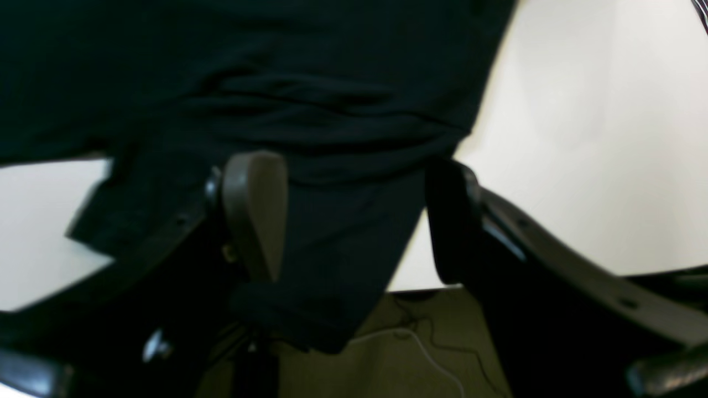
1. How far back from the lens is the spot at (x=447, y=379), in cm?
Close to 87.9 cm.
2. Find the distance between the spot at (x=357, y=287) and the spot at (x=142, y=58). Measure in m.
About 0.219 m, straight-line.
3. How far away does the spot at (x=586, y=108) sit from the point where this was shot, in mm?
233 mm.
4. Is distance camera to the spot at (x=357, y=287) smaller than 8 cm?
no
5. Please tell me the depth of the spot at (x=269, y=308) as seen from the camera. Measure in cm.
I'd estimate 18.3 cm.
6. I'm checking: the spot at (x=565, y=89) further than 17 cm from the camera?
yes
